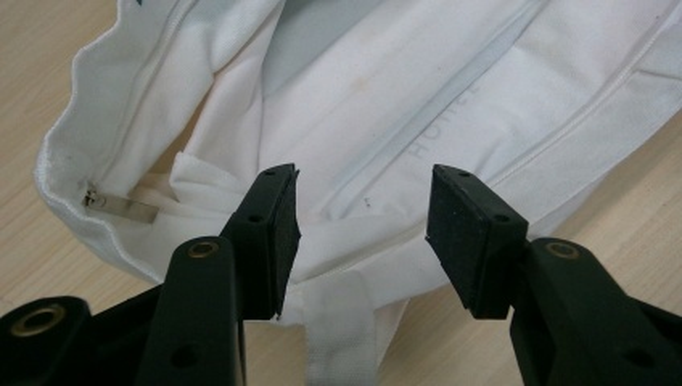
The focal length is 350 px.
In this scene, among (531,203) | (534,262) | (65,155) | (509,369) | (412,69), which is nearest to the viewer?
(534,262)

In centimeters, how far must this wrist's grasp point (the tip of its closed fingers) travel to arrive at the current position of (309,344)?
5.2

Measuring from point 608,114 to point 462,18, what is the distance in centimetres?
9.8

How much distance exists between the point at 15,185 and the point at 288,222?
0.785 feet

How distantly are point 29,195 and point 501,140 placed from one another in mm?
288

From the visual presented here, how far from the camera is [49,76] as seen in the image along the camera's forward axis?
0.814 feet

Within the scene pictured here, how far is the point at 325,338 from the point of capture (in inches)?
4.57

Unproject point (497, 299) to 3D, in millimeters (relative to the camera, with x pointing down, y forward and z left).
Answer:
(26, 83, -38)

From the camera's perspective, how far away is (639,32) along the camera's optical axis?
0.163 metres

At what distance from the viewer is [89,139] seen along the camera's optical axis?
12.3 centimetres

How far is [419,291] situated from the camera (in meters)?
0.130

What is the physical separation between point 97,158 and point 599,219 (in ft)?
0.740

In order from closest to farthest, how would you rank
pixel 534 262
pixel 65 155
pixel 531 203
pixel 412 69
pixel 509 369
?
pixel 534 262, pixel 65 155, pixel 531 203, pixel 509 369, pixel 412 69

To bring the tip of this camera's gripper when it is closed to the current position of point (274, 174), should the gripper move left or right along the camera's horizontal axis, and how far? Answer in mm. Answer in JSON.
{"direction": "left", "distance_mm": 31}

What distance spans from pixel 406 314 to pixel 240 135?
0.130 m

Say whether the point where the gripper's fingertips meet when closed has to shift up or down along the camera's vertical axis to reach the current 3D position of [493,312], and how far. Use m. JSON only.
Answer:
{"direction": "down", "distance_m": 0.027}

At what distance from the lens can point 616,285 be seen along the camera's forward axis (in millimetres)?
63

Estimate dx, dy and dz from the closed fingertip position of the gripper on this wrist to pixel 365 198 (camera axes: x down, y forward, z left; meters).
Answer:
(0.001, 0.050, -0.002)

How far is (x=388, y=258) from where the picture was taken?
0.148 meters

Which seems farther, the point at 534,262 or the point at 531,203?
the point at 531,203

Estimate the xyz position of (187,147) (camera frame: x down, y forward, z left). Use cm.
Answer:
(-2.2, 16.6, 7.3)

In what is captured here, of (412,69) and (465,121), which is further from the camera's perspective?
(412,69)

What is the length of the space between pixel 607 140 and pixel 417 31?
118mm

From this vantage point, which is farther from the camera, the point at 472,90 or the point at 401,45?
the point at 401,45

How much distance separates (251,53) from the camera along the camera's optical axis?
18.7 centimetres

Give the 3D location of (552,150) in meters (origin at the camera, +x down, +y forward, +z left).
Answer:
(-0.019, 0.157, -0.096)

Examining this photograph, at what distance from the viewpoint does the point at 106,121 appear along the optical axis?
132 mm
